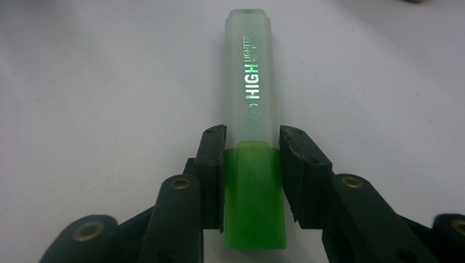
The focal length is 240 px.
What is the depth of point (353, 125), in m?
0.124
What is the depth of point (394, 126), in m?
0.124
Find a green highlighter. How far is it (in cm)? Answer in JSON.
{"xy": [253, 210], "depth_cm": 7.8}
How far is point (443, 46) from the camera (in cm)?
14.2
